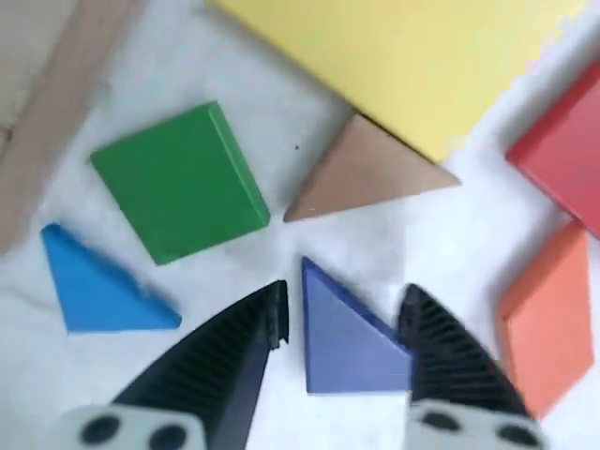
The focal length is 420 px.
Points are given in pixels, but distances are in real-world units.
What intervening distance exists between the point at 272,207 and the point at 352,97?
3.9 cm

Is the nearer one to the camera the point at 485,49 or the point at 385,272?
the point at 485,49

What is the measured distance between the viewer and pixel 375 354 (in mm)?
136

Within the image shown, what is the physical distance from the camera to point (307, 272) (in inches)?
4.93

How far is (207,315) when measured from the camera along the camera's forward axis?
0.452ft

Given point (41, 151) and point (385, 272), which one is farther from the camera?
point (385, 272)

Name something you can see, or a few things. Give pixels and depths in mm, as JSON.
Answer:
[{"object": "tan triangle", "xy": [361, 173], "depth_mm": 114}, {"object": "dark blue triangle", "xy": [341, 343], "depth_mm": 134}, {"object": "green square", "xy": [178, 184], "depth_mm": 112}, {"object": "light blue triangle", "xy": [94, 285], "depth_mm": 123}]

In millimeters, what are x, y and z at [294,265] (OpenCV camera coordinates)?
(0, 14, 131)

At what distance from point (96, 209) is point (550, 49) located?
130 millimetres

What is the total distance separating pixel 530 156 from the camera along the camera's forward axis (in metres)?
0.11

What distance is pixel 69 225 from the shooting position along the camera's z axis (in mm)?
125

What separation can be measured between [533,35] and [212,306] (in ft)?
0.38

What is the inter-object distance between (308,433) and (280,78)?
0.411 ft

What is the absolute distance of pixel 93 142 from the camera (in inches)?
4.57

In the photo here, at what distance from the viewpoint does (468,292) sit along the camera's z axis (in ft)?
0.44

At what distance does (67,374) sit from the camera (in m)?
0.15

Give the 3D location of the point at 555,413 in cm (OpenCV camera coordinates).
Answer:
(9.5, 7.1, 15.5)

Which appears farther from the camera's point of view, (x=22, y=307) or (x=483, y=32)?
(x=22, y=307)
